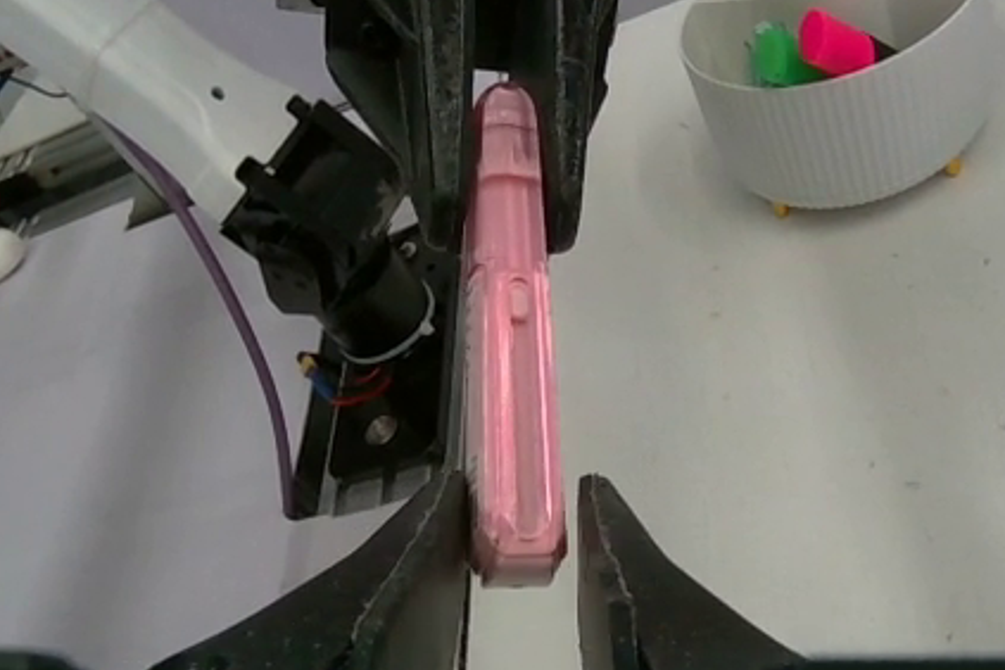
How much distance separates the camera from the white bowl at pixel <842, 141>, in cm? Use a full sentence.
The white bowl at pixel <842, 141> sits 43.4 cm from the camera.
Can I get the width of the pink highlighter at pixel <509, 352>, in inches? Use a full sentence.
To grasp the pink highlighter at pixel <509, 352>, the gripper must open about 0.5 in.
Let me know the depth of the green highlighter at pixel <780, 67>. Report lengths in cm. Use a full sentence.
The green highlighter at pixel <780, 67> is at a depth of 41.7 cm.
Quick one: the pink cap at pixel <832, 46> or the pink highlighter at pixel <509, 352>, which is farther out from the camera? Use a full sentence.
Of the pink highlighter at pixel <509, 352> and the pink cap at pixel <832, 46>, the more remote from the camera is the pink cap.
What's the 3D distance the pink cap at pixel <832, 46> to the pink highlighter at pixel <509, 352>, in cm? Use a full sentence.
The distance from the pink cap at pixel <832, 46> to the pink highlighter at pixel <509, 352> is 32.4 cm.
